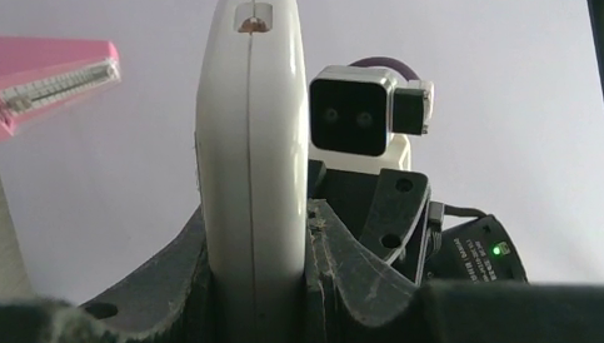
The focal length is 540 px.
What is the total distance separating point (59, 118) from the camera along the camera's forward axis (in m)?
0.73

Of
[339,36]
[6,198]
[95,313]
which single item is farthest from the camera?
[339,36]

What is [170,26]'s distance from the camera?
0.75 m

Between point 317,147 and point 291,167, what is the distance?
0.21 m

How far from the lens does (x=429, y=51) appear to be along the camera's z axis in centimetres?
83.0

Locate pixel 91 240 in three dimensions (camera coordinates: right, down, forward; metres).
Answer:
(-0.302, 0.099, 0.766)

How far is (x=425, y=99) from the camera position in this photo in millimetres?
277

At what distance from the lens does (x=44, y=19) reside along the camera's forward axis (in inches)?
28.16

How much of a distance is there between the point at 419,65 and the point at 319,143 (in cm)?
58.3

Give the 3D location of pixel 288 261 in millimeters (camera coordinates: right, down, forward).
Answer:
(-2, 15, 90)

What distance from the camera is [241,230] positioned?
0.280ft

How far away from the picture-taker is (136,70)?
2.458 ft

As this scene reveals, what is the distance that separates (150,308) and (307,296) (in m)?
0.03

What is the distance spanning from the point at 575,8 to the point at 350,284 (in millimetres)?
932

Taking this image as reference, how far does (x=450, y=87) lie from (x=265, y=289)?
80.4 cm

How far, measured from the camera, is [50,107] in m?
0.59

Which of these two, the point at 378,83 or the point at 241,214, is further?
the point at 378,83

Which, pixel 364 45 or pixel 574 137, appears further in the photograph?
pixel 574 137

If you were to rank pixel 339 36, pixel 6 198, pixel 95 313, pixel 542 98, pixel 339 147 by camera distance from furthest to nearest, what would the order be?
pixel 542 98 → pixel 339 36 → pixel 6 198 → pixel 339 147 → pixel 95 313

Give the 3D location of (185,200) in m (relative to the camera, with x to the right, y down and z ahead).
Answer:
(-0.171, 0.042, 0.787)

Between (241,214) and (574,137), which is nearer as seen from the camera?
(241,214)

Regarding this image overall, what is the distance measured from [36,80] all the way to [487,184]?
0.67m

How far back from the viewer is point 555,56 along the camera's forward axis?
87.0 cm
